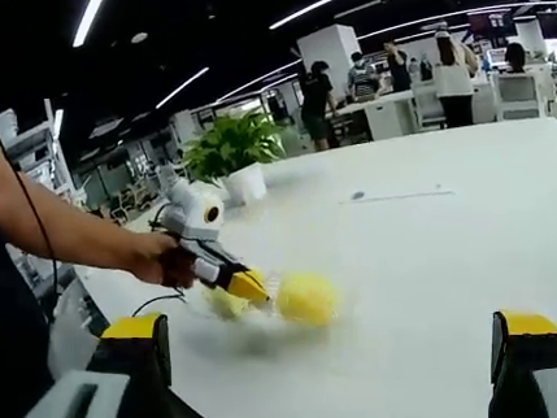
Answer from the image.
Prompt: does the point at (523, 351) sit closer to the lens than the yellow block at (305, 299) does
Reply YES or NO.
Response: YES

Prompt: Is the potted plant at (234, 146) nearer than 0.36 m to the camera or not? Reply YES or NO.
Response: NO

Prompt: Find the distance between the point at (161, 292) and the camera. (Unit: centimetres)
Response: 61.8 cm

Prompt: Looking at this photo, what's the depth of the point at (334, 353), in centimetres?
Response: 29.2 cm

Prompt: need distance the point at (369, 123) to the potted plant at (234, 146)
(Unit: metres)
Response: 2.656 m

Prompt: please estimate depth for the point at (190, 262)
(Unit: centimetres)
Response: 34.9 cm

